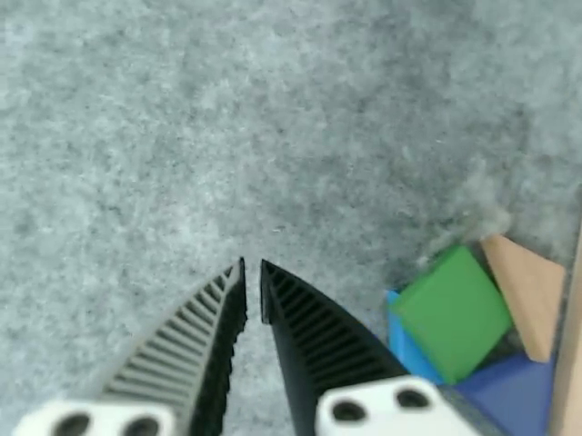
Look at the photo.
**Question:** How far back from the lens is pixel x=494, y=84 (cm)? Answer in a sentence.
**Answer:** The estimated depth of pixel x=494, y=84 from the camera is 14.0 cm.

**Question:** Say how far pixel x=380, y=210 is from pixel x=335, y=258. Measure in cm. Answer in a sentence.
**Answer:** The estimated distance from pixel x=335, y=258 to pixel x=380, y=210 is 2.3 cm.

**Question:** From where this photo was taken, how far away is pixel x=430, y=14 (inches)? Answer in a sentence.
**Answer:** The z-distance from the camera to pixel x=430, y=14 is 5.4 in.

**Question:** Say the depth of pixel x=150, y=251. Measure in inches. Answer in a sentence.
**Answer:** Pixel x=150, y=251 lies at roughly 5.6 in from the camera.

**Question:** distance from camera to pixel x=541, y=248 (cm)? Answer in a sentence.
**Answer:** The range from the camera to pixel x=541, y=248 is 14.8 cm.

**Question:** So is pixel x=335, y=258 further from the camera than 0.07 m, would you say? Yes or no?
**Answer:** Yes

